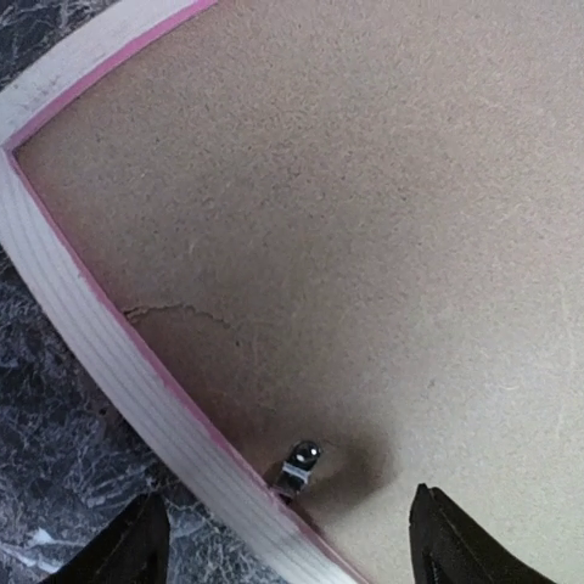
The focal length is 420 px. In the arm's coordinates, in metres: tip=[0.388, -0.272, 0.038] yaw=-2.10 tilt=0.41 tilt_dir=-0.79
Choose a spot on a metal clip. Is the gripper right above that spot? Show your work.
Metal clip: at (298, 464)
Where the gripper would land: (283, 485)
Offset right in the picture: about 0.005 m
Offset up in the picture: about 0.006 m
Picture right, in the arm's axes = (cos(yaw), sin(yaw)) = (cos(-2.10), sin(-2.10)) = (-0.505, -0.863)
Picture up, in the arm's axes = (-sin(yaw), cos(yaw)) = (0.863, -0.505)
Move = offset right * picture right + offset up * picture up = 0.005 * (-0.505, -0.863) + 0.006 * (0.863, -0.505) = (0.003, -0.007) m
New position = tip + move = (0.388, -0.272) + (0.003, -0.007) = (0.391, -0.279) m
Distance to move = sqrt(0.003^2 + (-0.007)^2) = 0.008 m
Lined up (within 0.02 m)? 0.008 < 0.02, so yes
